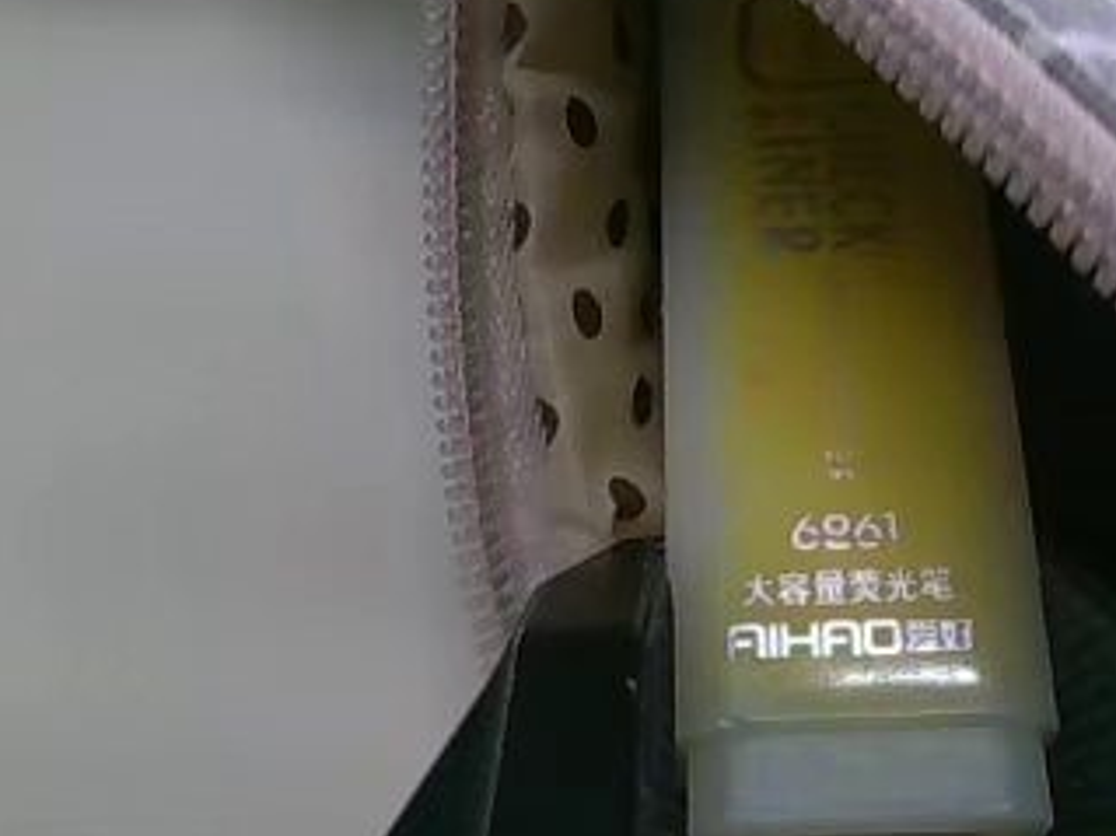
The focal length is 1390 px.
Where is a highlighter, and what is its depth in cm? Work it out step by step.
Pixel: (834, 459)
Opposite edges: (665, 399), (1008, 379)
Apparent span = √((1008 - 665)² + (399 - 379)²) = 344 px
Physical span ≈ 2.2 cm
Distance from the camera = focal length × physical span / apparent span = 1390 × 2.2 / 344 = 8.9 cm
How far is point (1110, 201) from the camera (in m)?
0.066
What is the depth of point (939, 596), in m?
0.083
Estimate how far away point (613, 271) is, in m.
0.101
